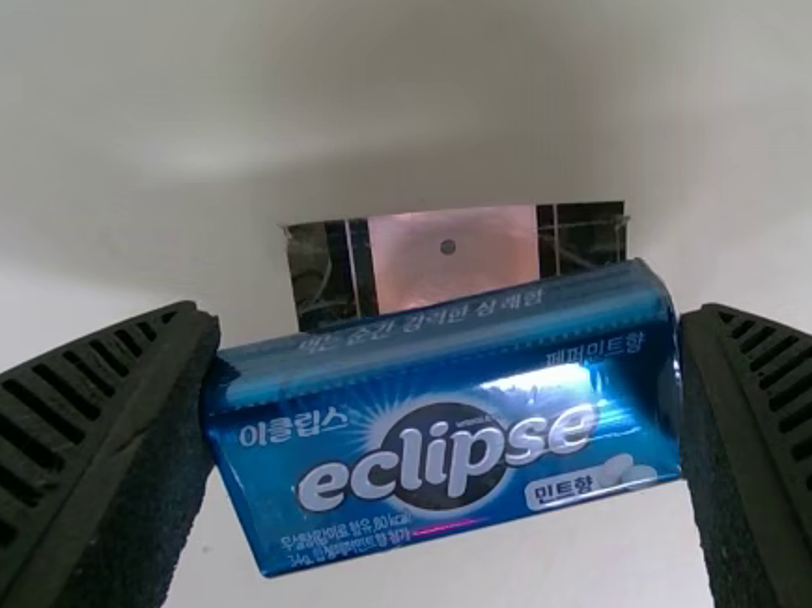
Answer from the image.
- Let me know the length of the blue box. In centimetres, please.
= 7.4
- Ignore everything else; how wide is the blue box, in centimetres?
= 3.7
- If I'm looking through this camera, how far away is the blue box, in centimetres?
= 11.5
